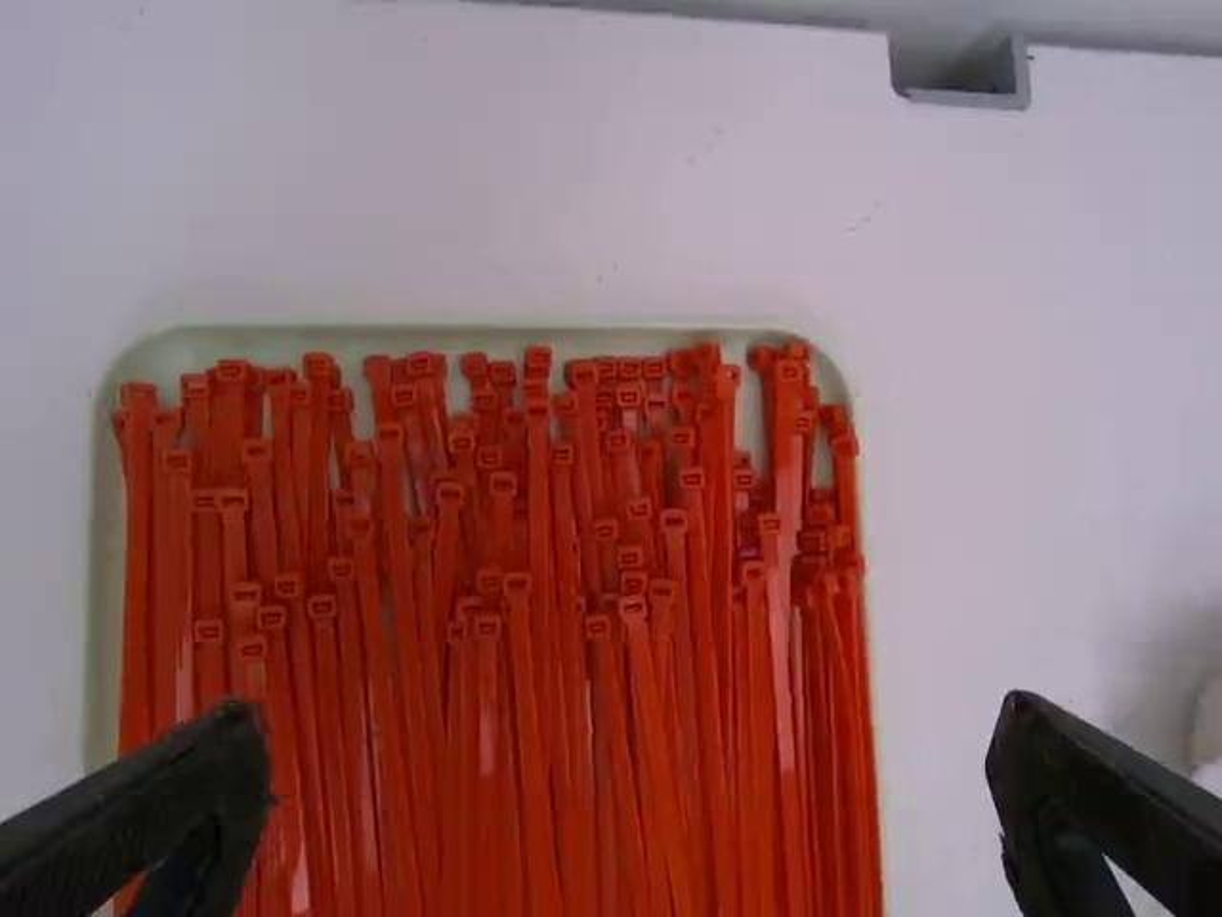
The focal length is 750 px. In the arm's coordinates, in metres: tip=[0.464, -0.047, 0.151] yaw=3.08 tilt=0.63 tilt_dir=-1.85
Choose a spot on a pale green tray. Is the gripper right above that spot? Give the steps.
Pale green tray: pixel (461, 335)
Where the gripper would land: (556, 643)
Offset right in the picture ≈ -0.035 m
Offset up in the picture ≈ 0.107 m
Picture right, in the arm's axes = (cos(yaw), sin(yaw)) = (cos(3.08), sin(3.08)) = (-0.998, 0.062)
Picture up, in the arm's axes = (-sin(yaw), cos(yaw)) = (-0.062, -0.998)
Move = offset right × picture right + offset up × picture up = -0.035 × (-0.998, 0.062) + 0.107 × (-0.062, -0.998) = (0.028, -0.109) m
Goal = tip + move = (0.464, -0.047) + (0.028, -0.109) = (0.492, -0.156) m
Distance to move = √(0.028² + (-0.109)²) = 0.113 m
Lined up (within 0.02 m)? 0.113 ≥ 0.02, so no
